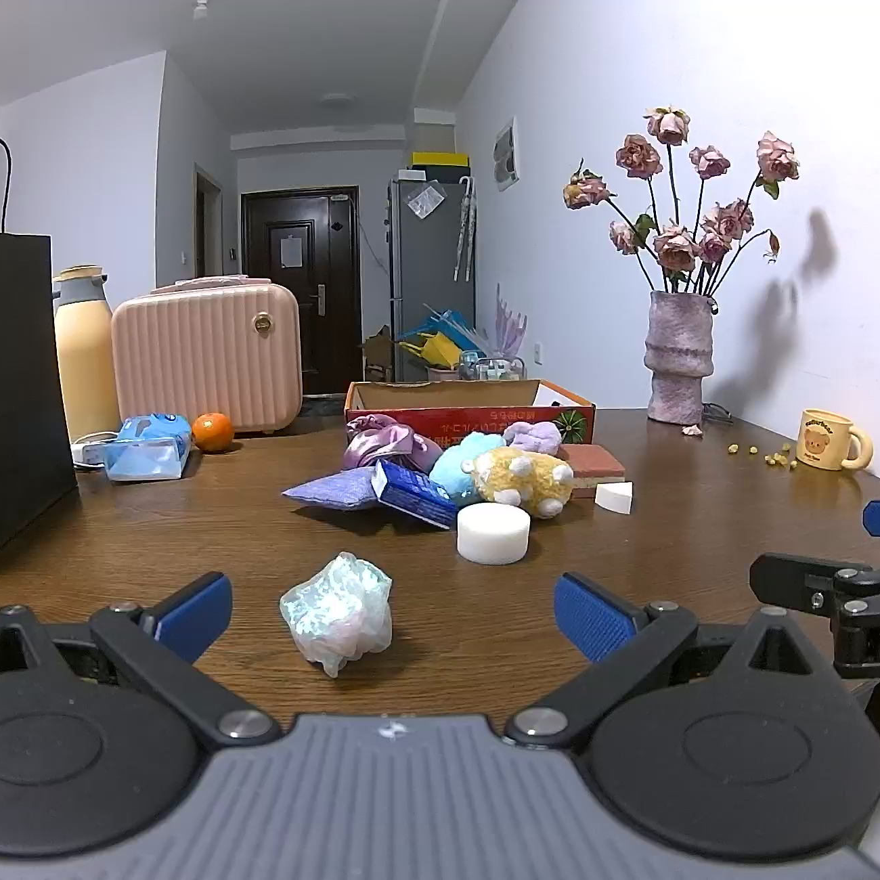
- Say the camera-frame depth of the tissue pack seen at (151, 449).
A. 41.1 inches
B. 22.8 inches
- B
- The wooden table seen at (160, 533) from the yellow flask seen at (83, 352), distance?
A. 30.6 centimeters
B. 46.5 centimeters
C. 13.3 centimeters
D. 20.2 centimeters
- B
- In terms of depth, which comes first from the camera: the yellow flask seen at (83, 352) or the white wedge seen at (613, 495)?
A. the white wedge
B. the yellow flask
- A
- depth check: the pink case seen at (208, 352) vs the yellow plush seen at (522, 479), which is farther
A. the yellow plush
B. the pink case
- B
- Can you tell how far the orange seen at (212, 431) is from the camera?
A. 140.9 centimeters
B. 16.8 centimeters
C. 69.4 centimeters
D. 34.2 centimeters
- C
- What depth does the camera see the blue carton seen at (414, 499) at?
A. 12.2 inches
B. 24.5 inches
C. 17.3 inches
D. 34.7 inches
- C
